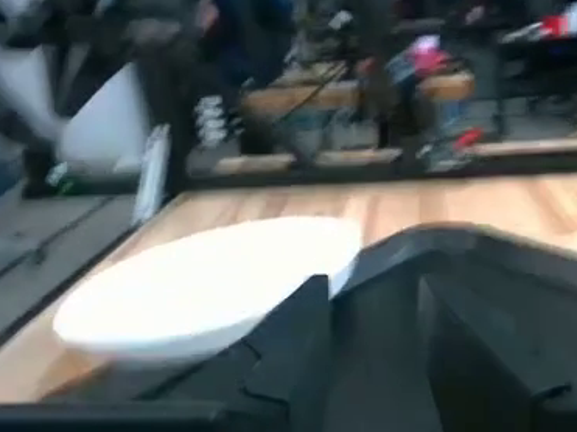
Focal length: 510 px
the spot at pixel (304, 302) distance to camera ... 0.09 meters.
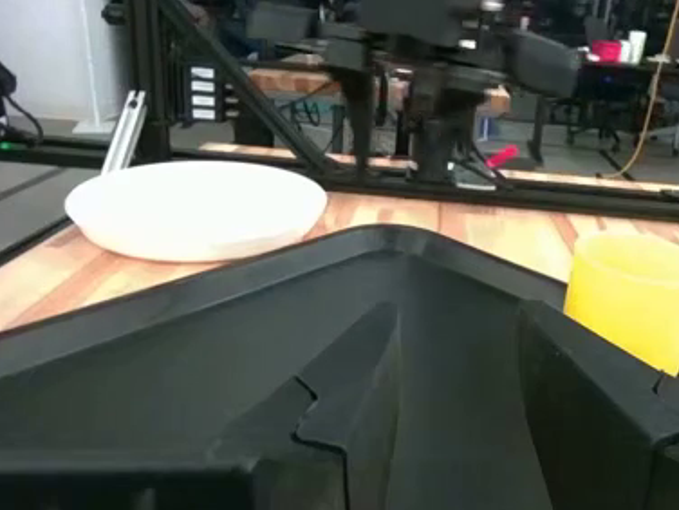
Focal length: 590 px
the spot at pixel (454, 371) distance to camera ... 0.40 meters.
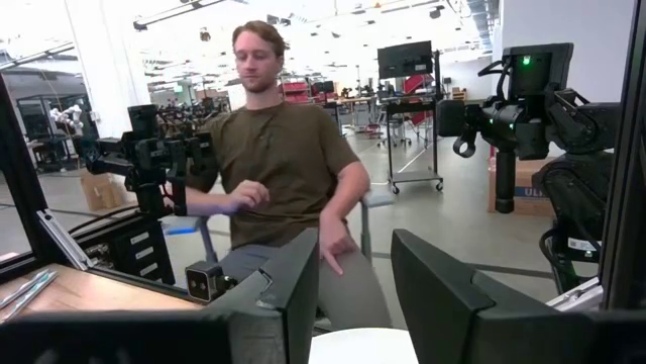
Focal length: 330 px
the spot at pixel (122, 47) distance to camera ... 3.30 meters.
